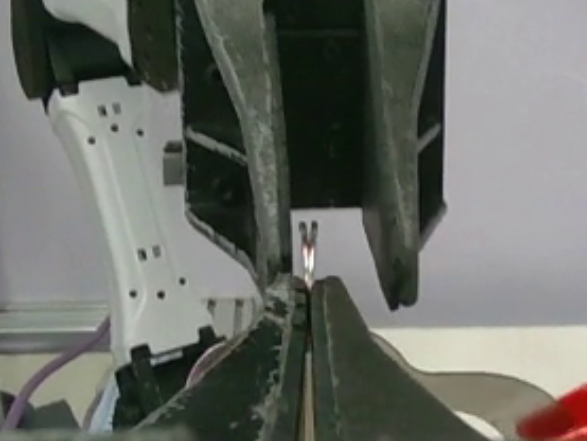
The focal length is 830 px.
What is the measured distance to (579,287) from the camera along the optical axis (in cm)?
90.3

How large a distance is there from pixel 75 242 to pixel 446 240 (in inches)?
15.38

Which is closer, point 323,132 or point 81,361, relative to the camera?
point 323,132

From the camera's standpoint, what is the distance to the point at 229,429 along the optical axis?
0.08 m

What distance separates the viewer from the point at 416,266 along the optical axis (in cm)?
15.9

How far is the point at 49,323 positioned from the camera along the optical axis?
863 mm

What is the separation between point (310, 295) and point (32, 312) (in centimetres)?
80.3

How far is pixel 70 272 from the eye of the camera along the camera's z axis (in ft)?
2.90

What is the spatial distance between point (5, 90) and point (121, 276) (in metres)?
0.34

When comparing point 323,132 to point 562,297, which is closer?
point 323,132

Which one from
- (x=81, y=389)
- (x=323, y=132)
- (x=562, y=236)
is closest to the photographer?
(x=323, y=132)

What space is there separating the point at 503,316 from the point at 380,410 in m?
0.87

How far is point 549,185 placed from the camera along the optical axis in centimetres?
85.1

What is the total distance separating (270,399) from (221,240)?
0.399 feet

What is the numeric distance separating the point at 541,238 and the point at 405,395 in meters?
0.83

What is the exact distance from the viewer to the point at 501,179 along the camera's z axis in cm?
84.8

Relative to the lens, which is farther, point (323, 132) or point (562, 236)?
point (562, 236)

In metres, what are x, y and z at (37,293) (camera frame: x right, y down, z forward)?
(-0.275, 0.078, 0.896)

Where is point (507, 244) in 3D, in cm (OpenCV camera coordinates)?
(23.0, 2.6, 88.0)

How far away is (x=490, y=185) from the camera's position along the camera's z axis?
851 millimetres

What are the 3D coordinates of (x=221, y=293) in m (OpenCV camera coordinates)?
(-0.078, 0.079, 0.909)

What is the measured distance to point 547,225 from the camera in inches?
34.28

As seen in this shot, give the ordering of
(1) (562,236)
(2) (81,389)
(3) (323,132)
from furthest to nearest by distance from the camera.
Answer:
(1) (562,236) → (2) (81,389) → (3) (323,132)
